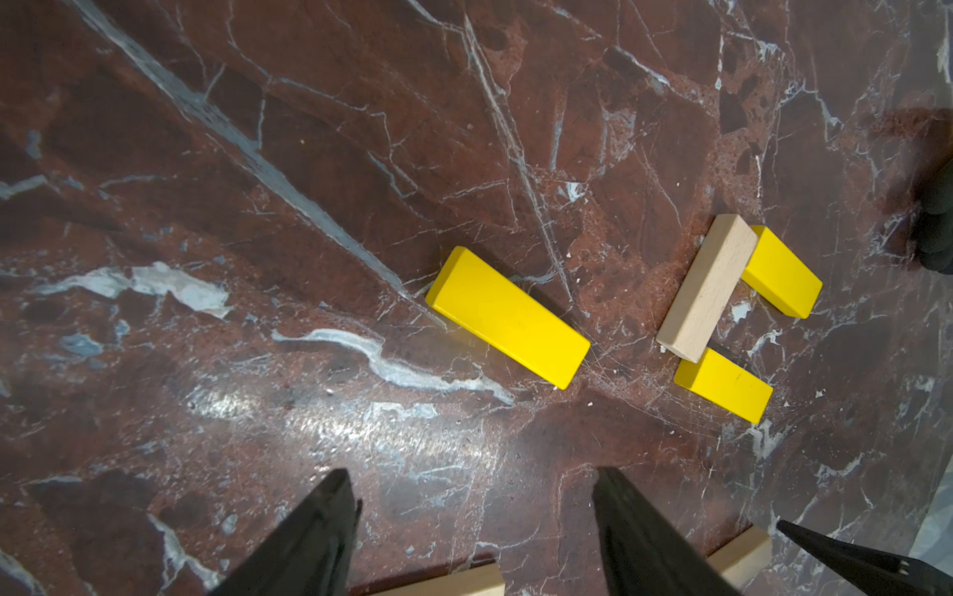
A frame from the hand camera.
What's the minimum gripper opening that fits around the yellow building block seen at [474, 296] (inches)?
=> Approximately 1.1 inches.
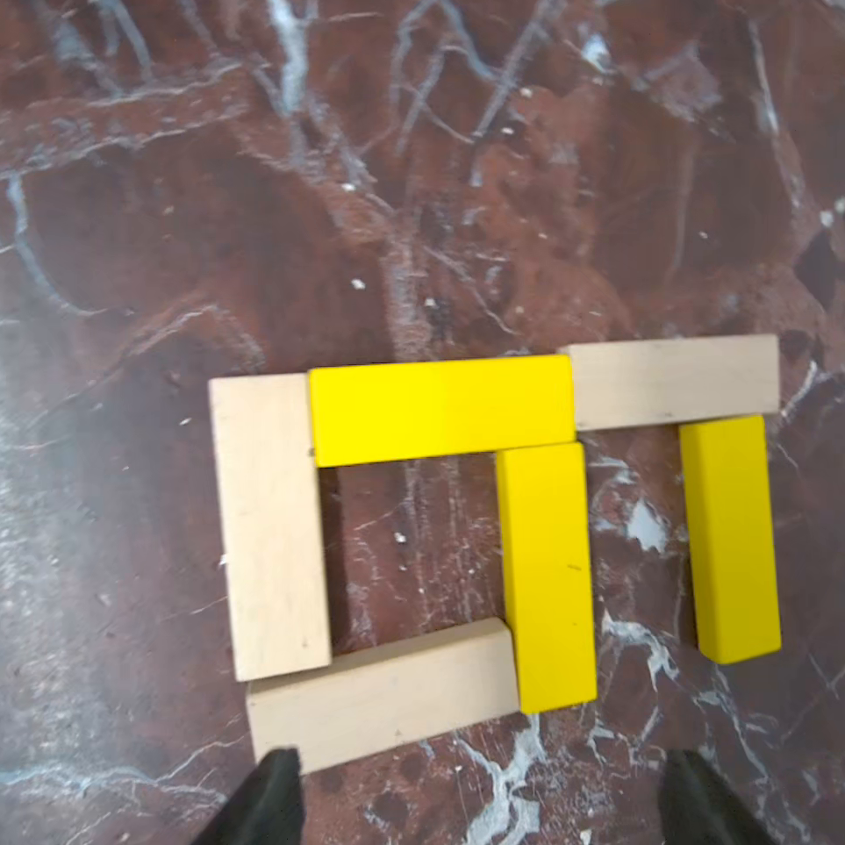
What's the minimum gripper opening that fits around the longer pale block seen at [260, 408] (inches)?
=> Approximately 1.2 inches.
